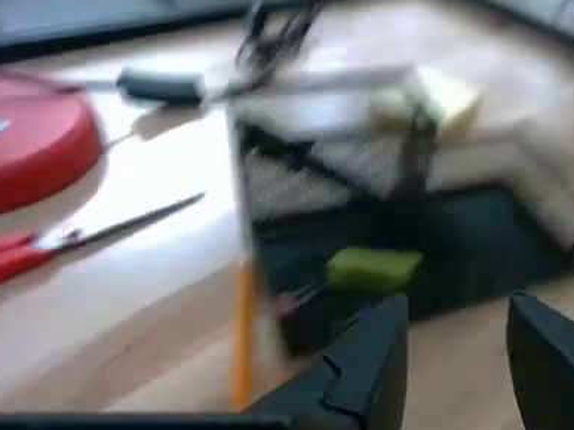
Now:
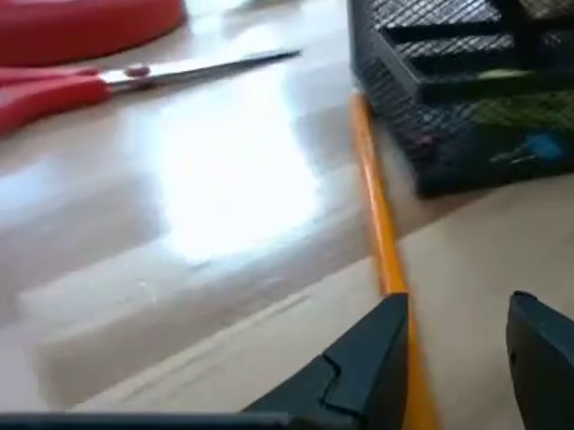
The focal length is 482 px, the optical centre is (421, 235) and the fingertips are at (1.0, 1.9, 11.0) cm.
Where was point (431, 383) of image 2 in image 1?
out of view
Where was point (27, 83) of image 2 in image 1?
out of view
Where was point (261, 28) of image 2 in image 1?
[170, 159]
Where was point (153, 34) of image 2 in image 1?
[76, 173]
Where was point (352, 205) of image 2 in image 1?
[228, 375]
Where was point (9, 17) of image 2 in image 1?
out of view
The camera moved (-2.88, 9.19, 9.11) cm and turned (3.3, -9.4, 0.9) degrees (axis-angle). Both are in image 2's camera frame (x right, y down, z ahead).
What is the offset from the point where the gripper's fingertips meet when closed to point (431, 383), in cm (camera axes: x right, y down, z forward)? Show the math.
Match in image 1: out of view, so can't triangulate
Depth by eye ≈ 10.7 cm
Right of the camera = (x - centre x) × depth / focal length = (431 - 421) × 10.7 / 482 = 0.2 cm
Down from the camera = (y - centre y) × depth / focal length = (383 - 235) × 10.7 / 482 = 3.3 cm
Offset = (right, down, depth) - fingertips = (0.2, 3.3, 10.7) - (1.0, 1.9, 11.0) = (-0.8, 1.4, -0.3) cm
Would closing now pinch that exact spot? maybe
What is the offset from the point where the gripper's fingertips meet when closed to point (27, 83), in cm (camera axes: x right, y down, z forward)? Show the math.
Match in image 1: out of view, so can't triangulate
Depth by eye ≈ 19.3 cm
Right of the camera ≈ -16.0 cm
Down from the camera ≈ -6.2 cm
Offset = (right, down, depth) - fingertips = (-16.0, -6.2, 19.3) - (1.0, 1.9, 11.0) = (-17.0, -8.1, 8.3) cm
Would closing now pinch that exact spot? no
